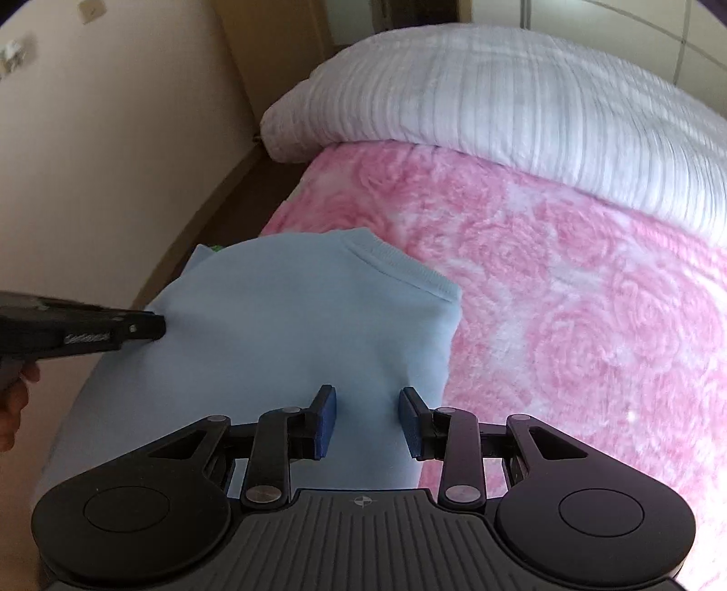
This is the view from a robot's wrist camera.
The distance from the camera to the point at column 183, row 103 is 98.4 centimetres.
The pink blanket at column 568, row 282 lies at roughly 34.7 centimetres from the camera.
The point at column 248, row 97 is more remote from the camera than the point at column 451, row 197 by 86.7 centimetres.
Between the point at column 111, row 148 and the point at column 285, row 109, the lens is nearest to the point at column 285, row 109.
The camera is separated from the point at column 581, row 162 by 36.1 centimetres.
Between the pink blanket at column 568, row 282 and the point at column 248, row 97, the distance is 155.1 centimetres.
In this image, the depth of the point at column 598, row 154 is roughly 34.4 centimetres.
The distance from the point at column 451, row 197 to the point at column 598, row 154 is 22.8 centimetres.
